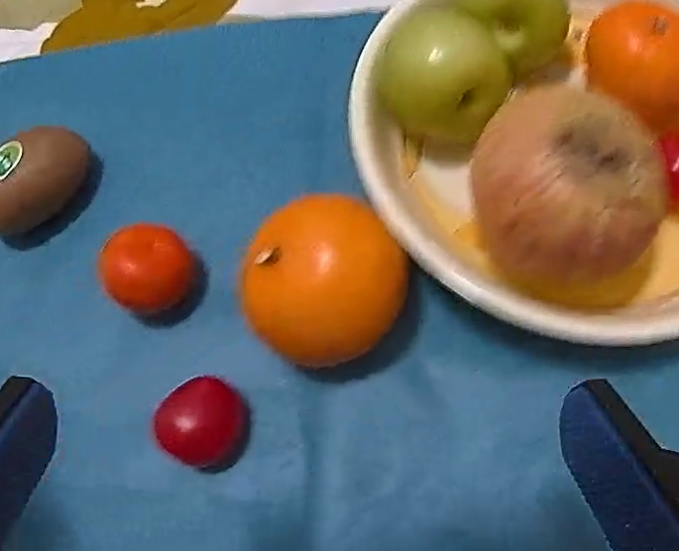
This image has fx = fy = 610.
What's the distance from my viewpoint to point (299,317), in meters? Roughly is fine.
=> It's about 0.20 m away.
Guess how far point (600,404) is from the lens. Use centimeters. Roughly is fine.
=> About 10 cm.
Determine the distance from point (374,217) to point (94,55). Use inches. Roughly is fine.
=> They're about 9 in apart.
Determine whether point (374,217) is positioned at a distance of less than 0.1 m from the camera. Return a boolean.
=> False
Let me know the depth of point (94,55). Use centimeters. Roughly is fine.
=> Approximately 33 cm.
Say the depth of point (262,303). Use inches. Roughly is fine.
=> Maybe 8 in.
